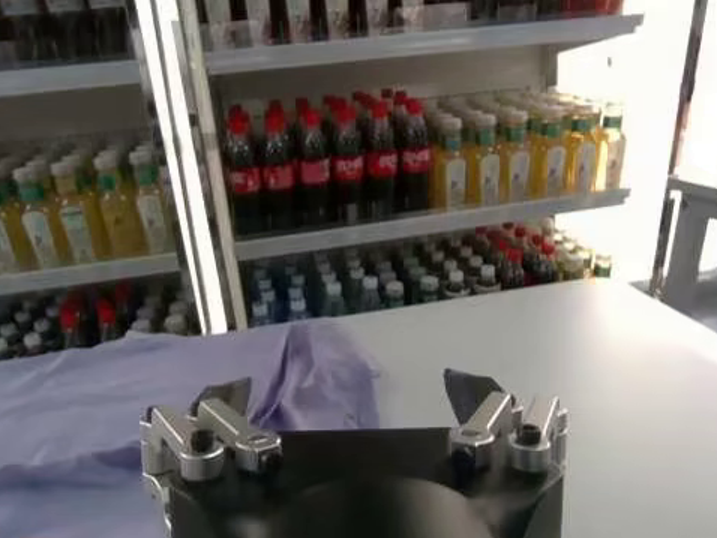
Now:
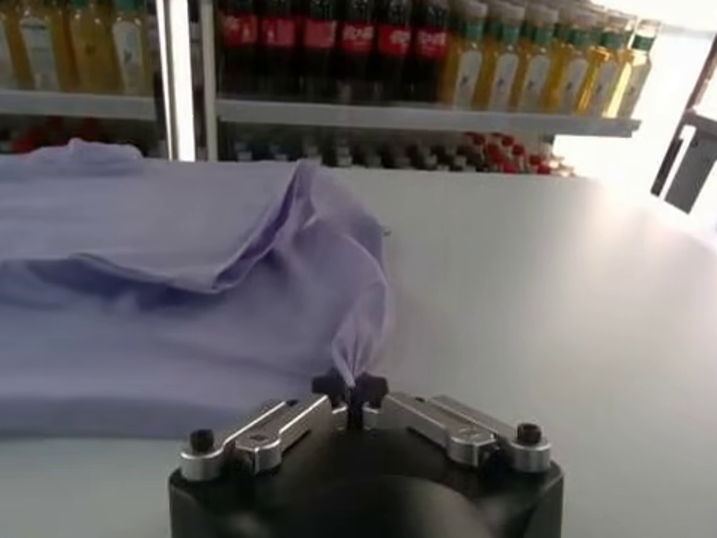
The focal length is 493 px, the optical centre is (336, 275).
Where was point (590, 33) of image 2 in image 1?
[560, 123]
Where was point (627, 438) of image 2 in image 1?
out of view
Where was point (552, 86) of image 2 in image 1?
[537, 174]
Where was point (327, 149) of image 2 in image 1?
[339, 265]
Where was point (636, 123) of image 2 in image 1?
[626, 191]
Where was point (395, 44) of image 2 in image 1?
[384, 167]
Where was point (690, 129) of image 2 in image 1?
[677, 193]
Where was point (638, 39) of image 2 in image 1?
[607, 119]
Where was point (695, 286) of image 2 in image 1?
[683, 388]
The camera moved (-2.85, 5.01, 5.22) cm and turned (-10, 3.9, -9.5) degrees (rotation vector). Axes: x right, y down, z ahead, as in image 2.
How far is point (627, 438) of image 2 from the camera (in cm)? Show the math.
Same point in image 1: out of view, so can't triangulate
Estimated depth ≈ 22.1 cm
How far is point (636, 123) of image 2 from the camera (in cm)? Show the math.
Same point in image 1: (626, 191)
Lens distortion: small
Without the rotation = (626, 191) rotated by (10, -3.9, 9.5) degrees = (609, 152)
Parallax in y = 152 - 123 = 29 px
Pixels from centre = 152 - 275 = -123 px
Depth = (focal length · move down - pixels from centre · move ahead) / parallax = (493 · 5.01 - (-123) · 5.22) / 29 = (2469.93 - (-642.06)) / 29 = 3111.99 / 29 = 107.3 cm
